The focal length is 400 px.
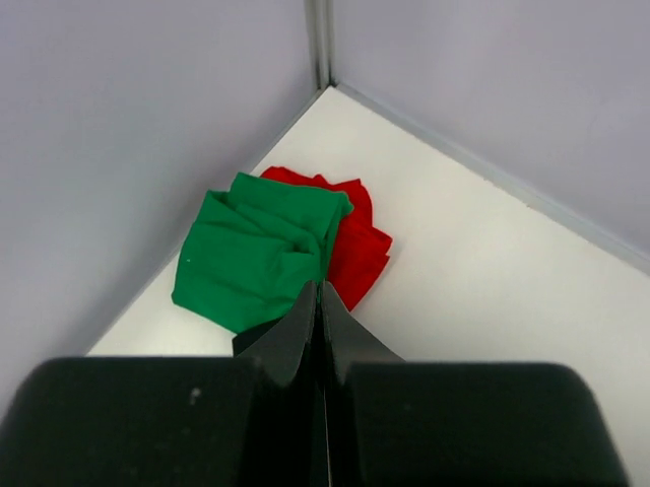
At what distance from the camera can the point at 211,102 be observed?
0.503 metres

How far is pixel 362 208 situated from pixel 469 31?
250 millimetres

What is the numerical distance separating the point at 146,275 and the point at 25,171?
0.258 m

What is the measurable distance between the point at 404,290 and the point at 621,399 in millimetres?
298

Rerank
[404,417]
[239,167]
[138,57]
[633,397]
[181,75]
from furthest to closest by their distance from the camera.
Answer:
[239,167] > [633,397] > [181,75] > [138,57] > [404,417]

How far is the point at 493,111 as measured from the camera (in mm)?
517

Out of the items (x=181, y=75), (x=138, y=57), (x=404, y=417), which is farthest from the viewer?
(x=181, y=75)

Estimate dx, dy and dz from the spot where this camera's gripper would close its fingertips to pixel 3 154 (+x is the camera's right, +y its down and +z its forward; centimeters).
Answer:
(-26.6, -9.4, 18.0)

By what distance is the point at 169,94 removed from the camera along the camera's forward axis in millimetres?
437

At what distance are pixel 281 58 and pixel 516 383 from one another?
1.996ft

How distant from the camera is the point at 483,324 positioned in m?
0.532

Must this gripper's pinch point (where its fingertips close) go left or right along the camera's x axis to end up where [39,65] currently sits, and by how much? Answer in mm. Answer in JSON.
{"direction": "left", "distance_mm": 223}

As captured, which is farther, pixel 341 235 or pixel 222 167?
pixel 222 167

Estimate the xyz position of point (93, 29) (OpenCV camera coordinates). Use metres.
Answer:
(-0.194, -0.181, 0.330)

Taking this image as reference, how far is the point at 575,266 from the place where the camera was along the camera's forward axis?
55.1 centimetres

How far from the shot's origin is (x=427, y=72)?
53.6cm

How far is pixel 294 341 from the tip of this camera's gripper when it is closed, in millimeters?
57

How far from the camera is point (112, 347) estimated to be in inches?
21.45

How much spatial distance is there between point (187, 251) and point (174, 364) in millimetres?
524

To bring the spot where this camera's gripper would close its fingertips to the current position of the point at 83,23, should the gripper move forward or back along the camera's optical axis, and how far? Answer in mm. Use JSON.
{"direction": "forward", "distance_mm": 171}

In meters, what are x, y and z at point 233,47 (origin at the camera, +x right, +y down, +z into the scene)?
(-0.111, -0.238, 0.475)

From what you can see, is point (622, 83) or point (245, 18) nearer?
point (622, 83)

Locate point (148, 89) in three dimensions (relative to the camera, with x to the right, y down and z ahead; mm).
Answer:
(-185, -163, 412)

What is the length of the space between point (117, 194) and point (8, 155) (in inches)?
5.19

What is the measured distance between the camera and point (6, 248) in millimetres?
383

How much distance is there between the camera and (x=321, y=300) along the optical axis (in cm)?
12.8

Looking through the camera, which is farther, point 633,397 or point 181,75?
point 633,397
